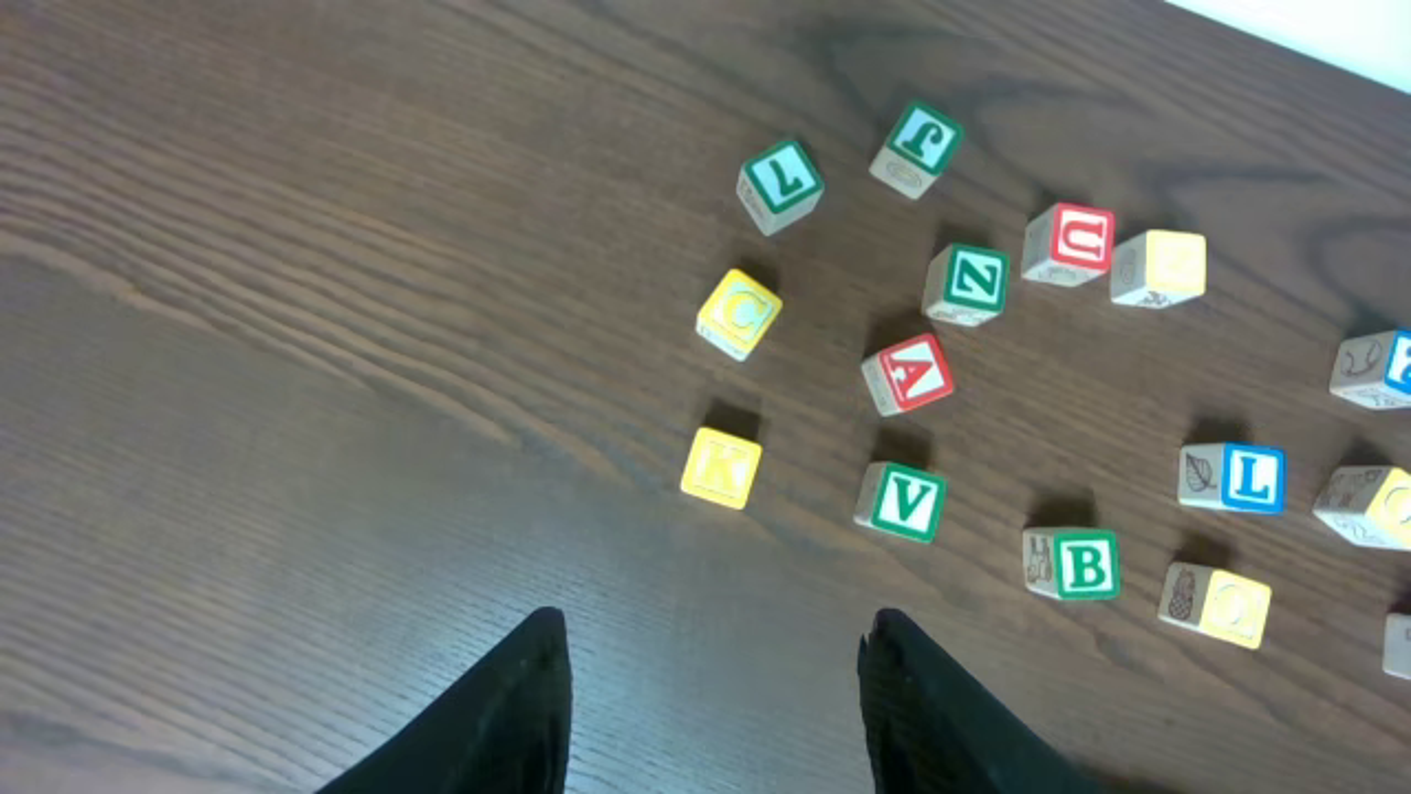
For the red-faced cube at x=905, y=373 to reach the location of the wooden cube at x=1213, y=598, what distances along the camera's left/right, up/down and forward/back are needed? In mm, please.
Answer:
143 millimetres to the right, 104 millimetres down, 3 millimetres back
Relative to the block at x=922, y=142, which way is the wooden cube at x=1213, y=598 in the photo: right or left?
Answer:
right
Does the block at x=922, y=142 measure more than 60 millimetres in width?
Answer:
no
Would the red-faced cube at x=905, y=373 turn out narrow enough for fingers spreading to 70 millimetres?
Answer:
yes
To get to the wooden cube at x=1213, y=598, does the block at x=922, y=142 need to travel up or down in the frame?
Answer:
down
